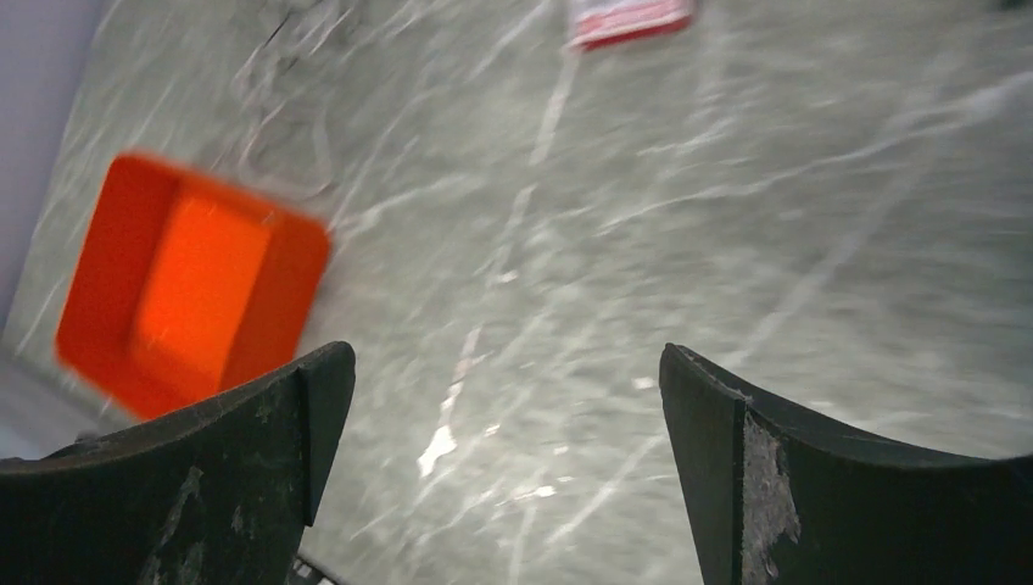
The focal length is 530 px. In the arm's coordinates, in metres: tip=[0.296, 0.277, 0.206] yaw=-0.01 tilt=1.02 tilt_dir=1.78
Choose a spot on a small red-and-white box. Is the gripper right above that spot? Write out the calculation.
Small red-and-white box: at (593, 24)
Where the gripper would land: (622, 351)
Error right in the image ≈ -0.009 m
Error up in the image ≈ 0.206 m
Image right, in the arm's axes = (cos(yaw), sin(yaw)) = (cos(-0.01), sin(-0.01)) = (1.000, -0.010)
Image up, in the arm's axes = (-sin(yaw), cos(yaw)) = (0.010, 1.000)
Move = error right · image right + error up · image up = -0.009 · (1.000, -0.010) + 0.206 · (0.010, 1.000) = (-0.007, 0.206) m
Target = tip + move = (0.296, 0.277) + (-0.007, 0.206) = (0.289, 0.483) m
Length of the move = √((-0.007)² + 0.206²) = 0.206 m
Lined up (within 0.02 m)? 0.206 ≥ 0.02, so no
